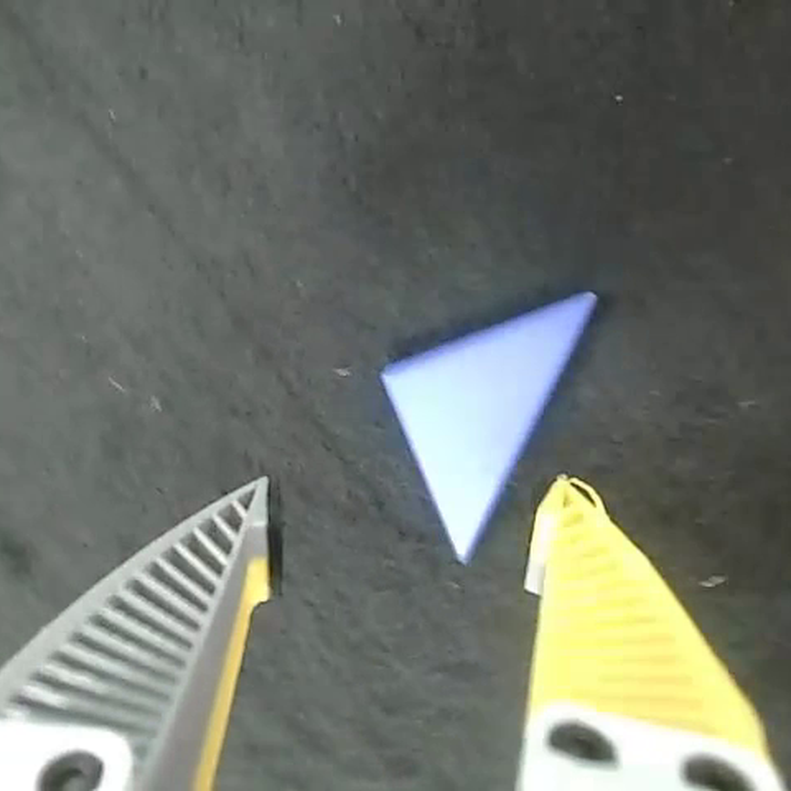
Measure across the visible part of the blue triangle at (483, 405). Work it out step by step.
Physical size ≈ 3.2 cm
Edges: (398, 362), (531, 429)
Size in pixels = √((531 - 398)² + (429 - 362)²) = 149 px
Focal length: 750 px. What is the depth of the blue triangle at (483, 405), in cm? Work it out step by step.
Distance = focal length × physical size / size in pixels = 750 × 3.2 / 149 = 16.1 cm
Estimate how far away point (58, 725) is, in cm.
7.7
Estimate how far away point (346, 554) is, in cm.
18.4
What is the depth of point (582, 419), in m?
0.162
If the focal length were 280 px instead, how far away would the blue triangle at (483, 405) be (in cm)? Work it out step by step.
Distance = focal length × physical size / size in pixels = 280 × 3.2 / 149 = 6.0 cm
